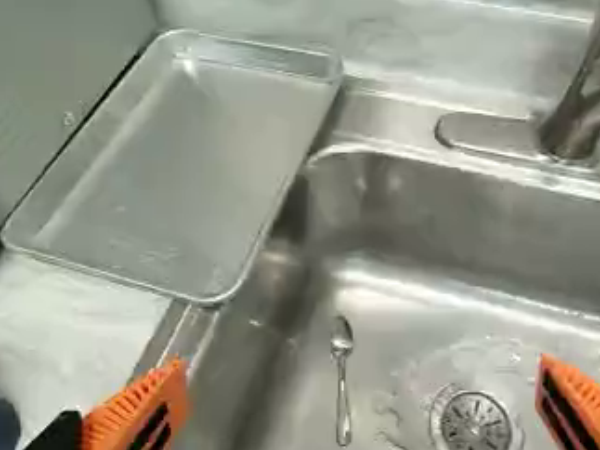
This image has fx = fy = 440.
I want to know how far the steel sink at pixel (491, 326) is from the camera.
54.8 cm.
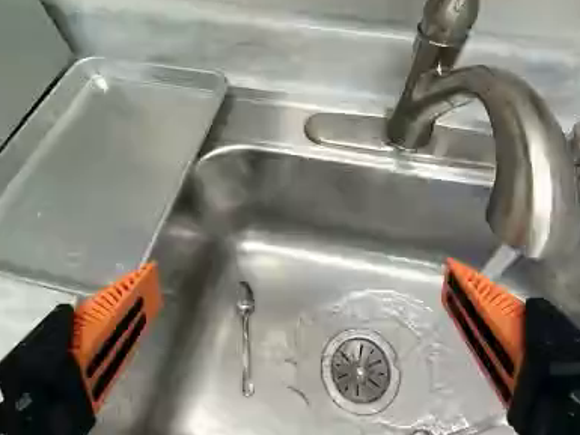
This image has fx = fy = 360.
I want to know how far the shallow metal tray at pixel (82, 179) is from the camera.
44.8 cm.
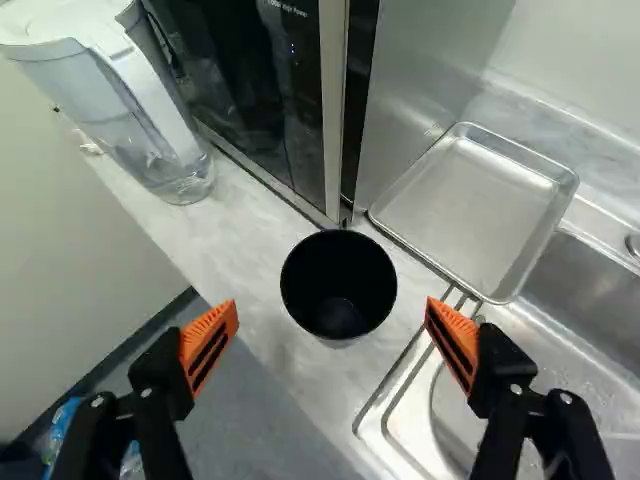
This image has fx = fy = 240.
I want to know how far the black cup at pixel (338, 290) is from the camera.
32.1 cm.
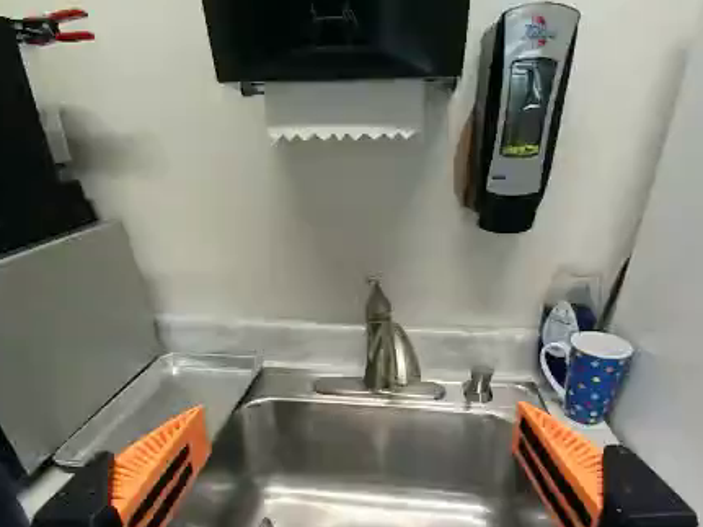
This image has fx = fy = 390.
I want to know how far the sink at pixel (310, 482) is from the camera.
73.5 cm.
